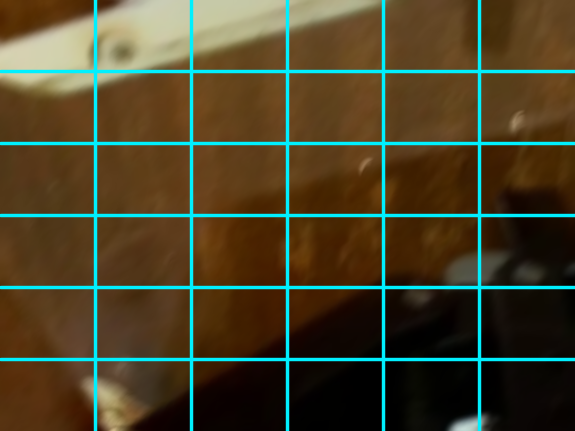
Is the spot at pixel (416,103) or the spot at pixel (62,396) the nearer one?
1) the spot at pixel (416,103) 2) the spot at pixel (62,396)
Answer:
1
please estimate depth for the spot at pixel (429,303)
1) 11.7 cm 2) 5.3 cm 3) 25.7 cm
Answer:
1
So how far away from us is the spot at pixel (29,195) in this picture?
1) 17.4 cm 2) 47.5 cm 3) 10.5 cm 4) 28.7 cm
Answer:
4
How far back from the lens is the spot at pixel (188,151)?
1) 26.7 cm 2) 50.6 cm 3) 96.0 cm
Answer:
1
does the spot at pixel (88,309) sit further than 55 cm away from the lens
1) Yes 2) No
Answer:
2
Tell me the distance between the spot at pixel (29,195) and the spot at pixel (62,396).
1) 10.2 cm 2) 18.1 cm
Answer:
1
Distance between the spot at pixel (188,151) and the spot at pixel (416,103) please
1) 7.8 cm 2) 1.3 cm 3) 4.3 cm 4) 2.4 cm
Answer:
1
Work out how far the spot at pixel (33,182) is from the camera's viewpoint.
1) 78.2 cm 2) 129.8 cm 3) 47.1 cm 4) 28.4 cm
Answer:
4
